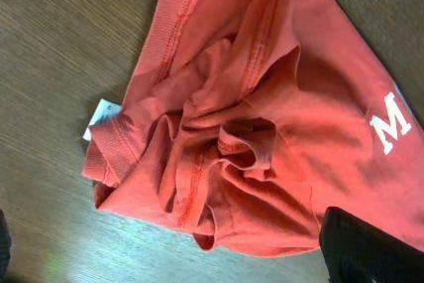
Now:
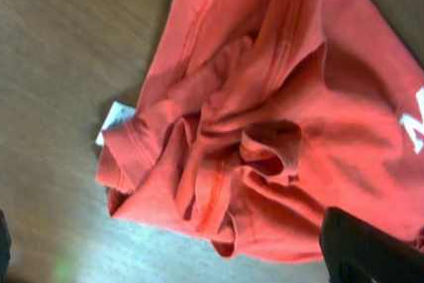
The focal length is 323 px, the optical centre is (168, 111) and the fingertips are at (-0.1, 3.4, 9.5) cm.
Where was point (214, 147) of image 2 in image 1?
[194, 141]
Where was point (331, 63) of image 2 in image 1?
[304, 65]
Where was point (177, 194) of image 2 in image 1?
[160, 187]
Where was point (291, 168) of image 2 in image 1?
[263, 161]
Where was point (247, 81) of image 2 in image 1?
[225, 81]
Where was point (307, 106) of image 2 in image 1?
[281, 106]
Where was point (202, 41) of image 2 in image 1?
[184, 43]
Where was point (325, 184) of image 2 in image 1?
[299, 180]
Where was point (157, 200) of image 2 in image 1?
[141, 193]
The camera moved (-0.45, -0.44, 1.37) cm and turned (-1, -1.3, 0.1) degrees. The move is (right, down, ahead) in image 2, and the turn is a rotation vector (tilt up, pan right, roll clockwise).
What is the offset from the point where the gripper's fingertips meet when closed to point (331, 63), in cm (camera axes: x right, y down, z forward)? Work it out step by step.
Match in image 1: (304, 65)
Lens distortion: small
With the camera's turn undone = (304, 65) rotated by (1, 1.3, -0.1) degrees = (313, 58)
Disparity in x = 313 - 331 = -18 px
Pixels from centre = 313 - 168 = 145 px
Depth = (focal length × move right - pixels from centre × move ahead) / disparity = (323 × (-0.45) - 145 × 1.37) / (-18) = (-145.35 - 198.65) / (-18) = -344 / (-18) = 19.1 cm
Right of the camera = (x - centre x) × depth / focal length = (331 - 168) × 19.1 / 323 = 9.6 cm
Down from the camera = (y - centre y) × depth / focal length = (63 - 111) × 19.1 / 323 = -2.8 cm
Offset = (right, down, depth) - fingertips = (9.6, -2.8, 19.1) - (-0.1, 3.4, 9.5) = (9.7, -6.2, 9.6) cm
Would closing now pinch that exact spot? no
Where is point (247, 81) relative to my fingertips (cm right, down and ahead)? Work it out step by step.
Match in image 1: (225, 81)
Lens distortion: small
With the camera's turn undone = (225, 81) rotated by (1, 1.3, -0.1) degrees = (233, 75)
Disparity in x = 233 - 247 = -14 px
Pixels from centre = 233 - 168 = 65 px
Depth = (focal length × move right - pixels from centre × move ahead) / disparity = (323 × (-0.45) - 65 × 1.37) / (-14) = (-145.35 - 89.05) / (-14) = -234.4 / (-14) = 16.7 cm
Right of the camera = (x - centre x) × depth / focal length = (247 - 168) × 16.7 / 323 = 4.1 cm
Down from the camera = (y - centre y) × depth / focal length = (81 - 111) × 16.7 / 323 = -1.6 cm
Offset = (right, down, depth) - fingertips = (4.1, -1.6, 16.7) - (-0.1, 3.4, 9.5) = (4.2, -5.0, 7.2) cm
Would closing now pinch that exact spot? no
